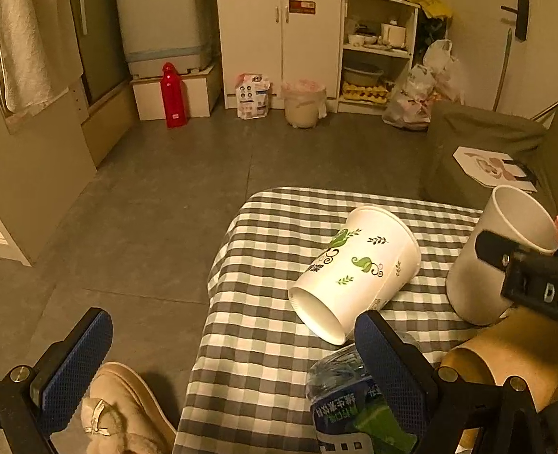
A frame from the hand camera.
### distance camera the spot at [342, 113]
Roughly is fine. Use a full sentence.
The spot at [342, 113] lies at roughly 1.8 m from the camera.

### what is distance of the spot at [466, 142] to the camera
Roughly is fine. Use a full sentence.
Seen from the camera, the spot at [466, 142] lies at a depth of 0.9 m.

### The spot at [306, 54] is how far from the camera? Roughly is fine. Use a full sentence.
The camera sees the spot at [306, 54] at a depth of 1.5 m.

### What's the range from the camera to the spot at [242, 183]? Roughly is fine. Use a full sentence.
The spot at [242, 183] sits 1.2 m from the camera.

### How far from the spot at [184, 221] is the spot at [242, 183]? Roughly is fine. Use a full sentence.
The 3D distance between the spot at [242, 183] and the spot at [184, 221] comes to 0.3 m.

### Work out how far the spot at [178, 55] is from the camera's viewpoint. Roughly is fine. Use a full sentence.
Along the camera's viewing axis, the spot at [178, 55] is 1.4 m out.

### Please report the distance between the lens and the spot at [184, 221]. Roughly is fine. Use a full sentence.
The distance from the camera to the spot at [184, 221] comes out to 1.0 m.

